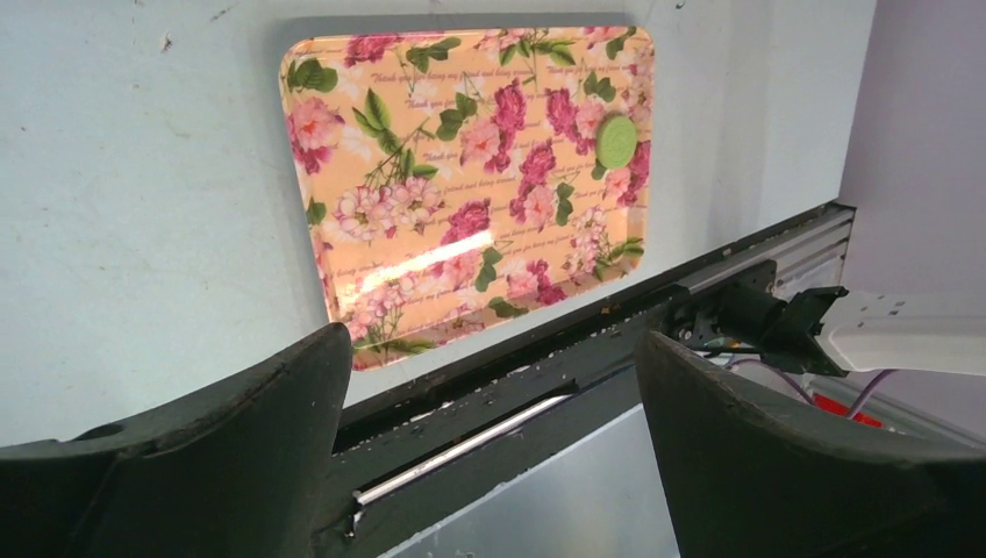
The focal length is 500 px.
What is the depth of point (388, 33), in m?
0.304
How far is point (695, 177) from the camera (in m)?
0.510
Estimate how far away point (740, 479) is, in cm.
8.6
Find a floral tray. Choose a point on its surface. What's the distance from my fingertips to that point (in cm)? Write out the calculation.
Where the fingertips would meet: at (488, 339), depth ≈ 14.9 cm
Floral tray: at (473, 217), depth ≈ 37.2 cm
Forward = object depth − fingertip depth = 37.2 − 14.9 = 22.3 cm
Right of the fingertips ≈ -1.5 cm
Down from the fingertips ≈ -6.4 cm
Straight-line distance = √(forward² + right² + down²) = √(22.3² + (-1.5)² + (-6.4)²) = 23.2 cm
